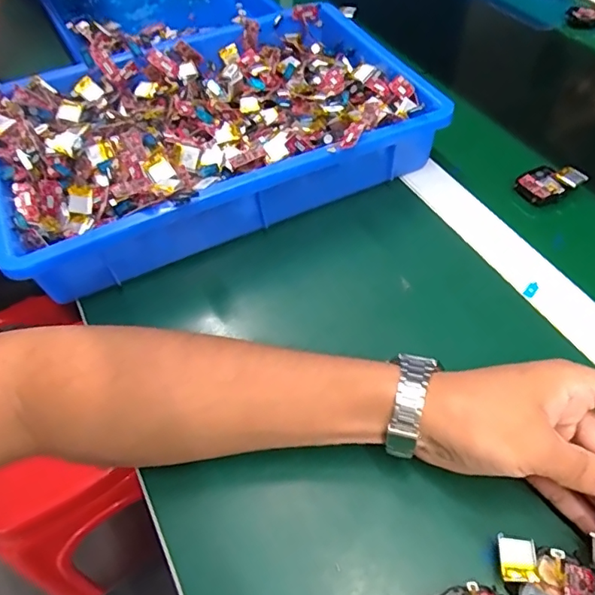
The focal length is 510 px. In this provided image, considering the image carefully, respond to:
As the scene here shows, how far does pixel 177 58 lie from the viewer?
51.1 centimetres

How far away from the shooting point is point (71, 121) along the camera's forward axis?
46.0cm

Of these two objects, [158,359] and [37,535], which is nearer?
[158,359]

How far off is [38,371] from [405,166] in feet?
1.087

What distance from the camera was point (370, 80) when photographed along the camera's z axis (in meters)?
0.465

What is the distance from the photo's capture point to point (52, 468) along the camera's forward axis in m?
0.625

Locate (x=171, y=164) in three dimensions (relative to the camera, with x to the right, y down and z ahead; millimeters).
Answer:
(-98, -105, 411)

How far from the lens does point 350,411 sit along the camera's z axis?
0.904 feet

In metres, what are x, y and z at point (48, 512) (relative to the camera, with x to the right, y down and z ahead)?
(-0.299, 0.261, 0.625)

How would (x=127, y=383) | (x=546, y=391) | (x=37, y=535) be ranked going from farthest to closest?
1. (x=37, y=535)
2. (x=127, y=383)
3. (x=546, y=391)

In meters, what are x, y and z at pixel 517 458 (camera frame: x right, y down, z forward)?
(0.108, 0.079, 0.240)

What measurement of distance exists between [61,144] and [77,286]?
4.72 inches

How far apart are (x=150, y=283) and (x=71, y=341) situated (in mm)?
128

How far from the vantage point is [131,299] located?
41.0cm

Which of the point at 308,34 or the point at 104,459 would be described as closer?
the point at 104,459

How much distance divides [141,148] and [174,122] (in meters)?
0.058

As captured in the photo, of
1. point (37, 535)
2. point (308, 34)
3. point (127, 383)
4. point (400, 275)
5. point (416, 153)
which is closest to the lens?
point (127, 383)

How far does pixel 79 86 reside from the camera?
1.600 feet

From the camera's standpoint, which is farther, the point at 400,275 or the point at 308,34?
the point at 308,34

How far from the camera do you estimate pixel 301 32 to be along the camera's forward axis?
547mm

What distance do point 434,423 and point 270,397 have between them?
90 millimetres

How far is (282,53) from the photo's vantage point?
50.9 centimetres

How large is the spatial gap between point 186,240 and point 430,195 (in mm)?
215
